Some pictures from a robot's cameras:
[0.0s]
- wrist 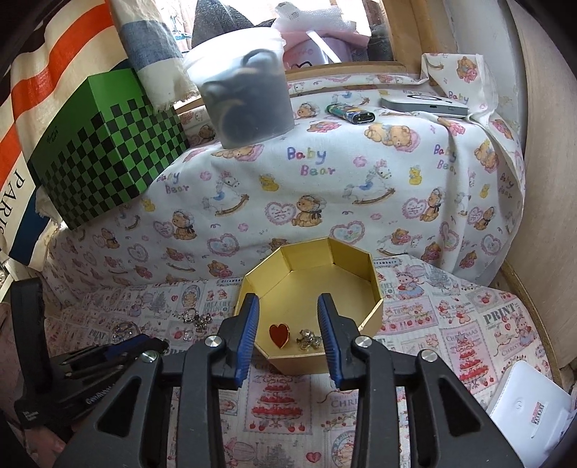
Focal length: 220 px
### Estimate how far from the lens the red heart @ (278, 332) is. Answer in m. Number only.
0.184

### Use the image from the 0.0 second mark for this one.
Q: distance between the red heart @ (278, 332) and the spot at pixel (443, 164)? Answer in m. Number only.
0.219

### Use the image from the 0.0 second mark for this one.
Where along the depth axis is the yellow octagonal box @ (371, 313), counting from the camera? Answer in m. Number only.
0.139

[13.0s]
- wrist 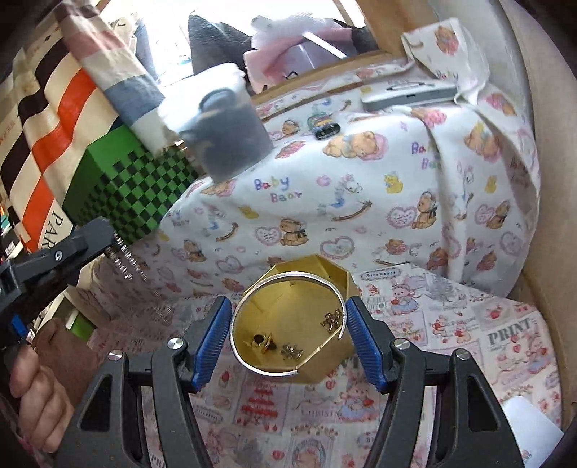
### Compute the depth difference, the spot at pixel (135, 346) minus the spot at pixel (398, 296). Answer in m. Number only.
0.105

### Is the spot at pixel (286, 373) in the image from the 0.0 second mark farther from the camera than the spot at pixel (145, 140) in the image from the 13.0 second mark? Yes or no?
No

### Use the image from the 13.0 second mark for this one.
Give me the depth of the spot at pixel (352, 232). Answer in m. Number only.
0.204

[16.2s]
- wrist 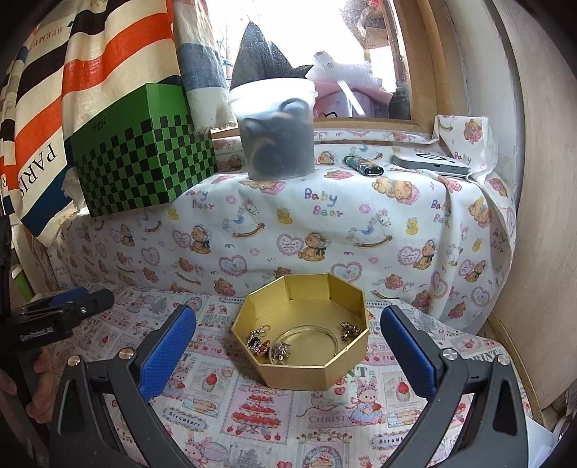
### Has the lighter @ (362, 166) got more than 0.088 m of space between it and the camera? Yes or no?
Yes

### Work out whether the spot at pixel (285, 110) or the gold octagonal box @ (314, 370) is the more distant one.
spot at pixel (285, 110)

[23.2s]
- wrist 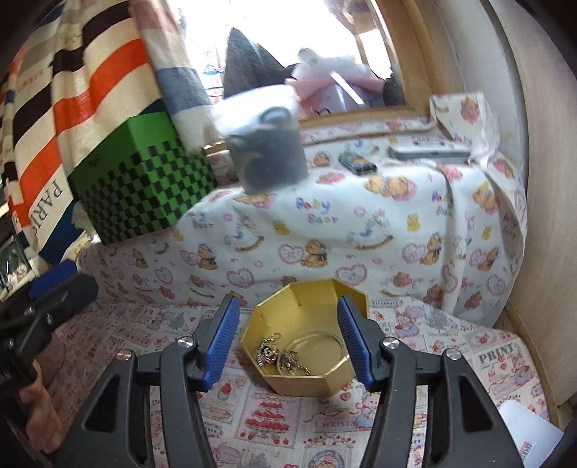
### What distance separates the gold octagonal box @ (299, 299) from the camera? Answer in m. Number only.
0.259

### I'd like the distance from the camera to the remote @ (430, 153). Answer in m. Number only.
0.187

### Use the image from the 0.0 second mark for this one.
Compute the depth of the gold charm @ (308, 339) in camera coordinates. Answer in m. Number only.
0.171

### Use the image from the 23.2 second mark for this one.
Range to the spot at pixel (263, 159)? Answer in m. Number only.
0.205

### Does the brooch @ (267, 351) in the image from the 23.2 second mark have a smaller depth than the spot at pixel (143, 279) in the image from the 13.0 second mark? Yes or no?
Yes

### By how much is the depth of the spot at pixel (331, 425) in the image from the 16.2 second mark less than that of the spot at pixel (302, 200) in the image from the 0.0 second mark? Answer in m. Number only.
0.073

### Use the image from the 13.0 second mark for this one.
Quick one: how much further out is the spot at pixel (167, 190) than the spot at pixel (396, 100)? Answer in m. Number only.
0.106

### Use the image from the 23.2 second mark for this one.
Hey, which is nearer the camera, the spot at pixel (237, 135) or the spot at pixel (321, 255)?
spot at pixel (237, 135)

